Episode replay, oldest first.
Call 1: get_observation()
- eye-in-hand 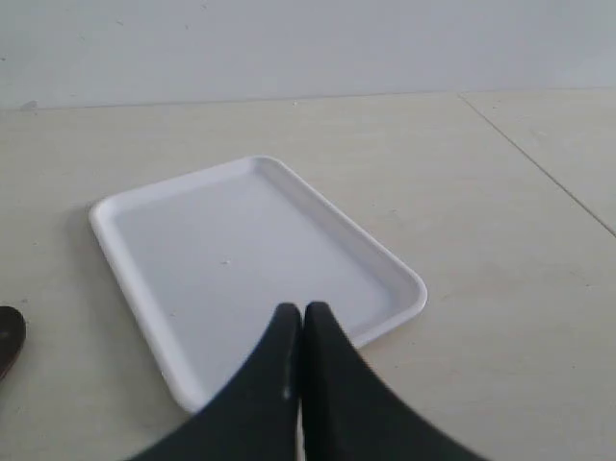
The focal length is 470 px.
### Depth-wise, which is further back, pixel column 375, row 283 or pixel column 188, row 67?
Pixel column 188, row 67 is further.

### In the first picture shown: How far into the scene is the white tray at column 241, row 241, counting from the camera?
Roughly 0.410 m from the viewpoint.

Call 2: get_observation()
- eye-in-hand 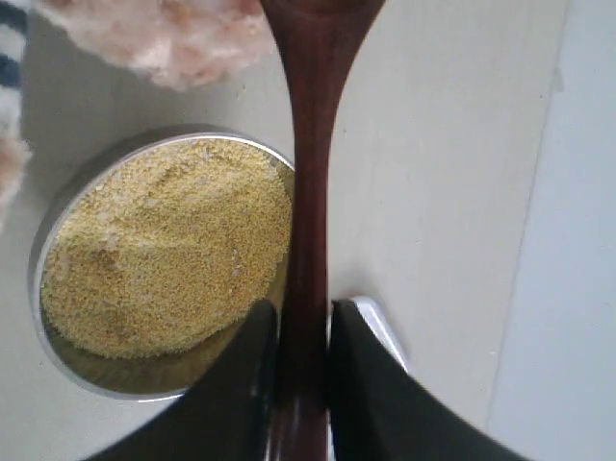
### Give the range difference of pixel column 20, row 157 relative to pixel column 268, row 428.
Pixel column 20, row 157 is farther by 0.048 m.

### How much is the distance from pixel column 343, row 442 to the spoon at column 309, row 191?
Around 0.052 m.

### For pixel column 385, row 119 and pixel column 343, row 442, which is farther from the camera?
Pixel column 385, row 119 is further away.

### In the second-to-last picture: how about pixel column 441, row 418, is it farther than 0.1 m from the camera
Yes.

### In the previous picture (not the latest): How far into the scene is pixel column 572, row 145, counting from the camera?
About 0.574 m from the camera.

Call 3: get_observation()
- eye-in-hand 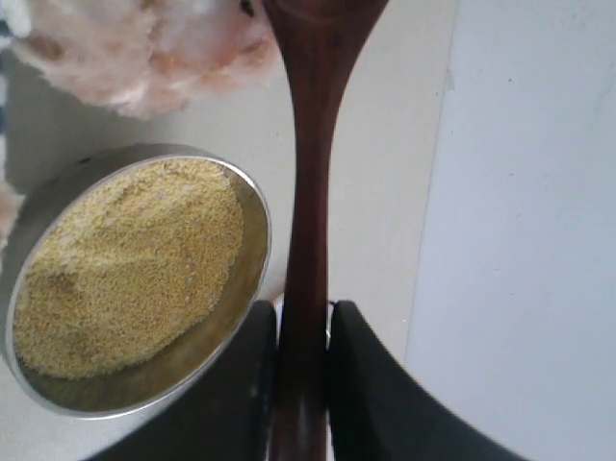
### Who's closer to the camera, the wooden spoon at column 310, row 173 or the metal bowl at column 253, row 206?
Going with the wooden spoon.

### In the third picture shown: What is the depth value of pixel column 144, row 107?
It's roughly 0.170 m from the lens.

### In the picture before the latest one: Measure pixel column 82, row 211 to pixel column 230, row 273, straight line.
It comes to 0.092 m.

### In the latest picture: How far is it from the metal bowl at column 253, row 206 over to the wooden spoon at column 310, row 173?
~0.155 m

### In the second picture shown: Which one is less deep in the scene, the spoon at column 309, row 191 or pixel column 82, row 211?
The spoon at column 309, row 191 is the nearer one.

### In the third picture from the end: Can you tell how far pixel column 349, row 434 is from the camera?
0.065 m, roughly.

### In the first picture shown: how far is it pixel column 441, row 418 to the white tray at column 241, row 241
The distance is about 0.209 m.

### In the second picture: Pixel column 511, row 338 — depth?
I'd estimate 0.603 m.

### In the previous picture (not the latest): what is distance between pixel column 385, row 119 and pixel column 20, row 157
About 0.254 m apart.

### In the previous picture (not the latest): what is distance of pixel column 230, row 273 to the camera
Close to 0.266 m.

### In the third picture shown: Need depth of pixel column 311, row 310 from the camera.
Roughly 0.103 m.

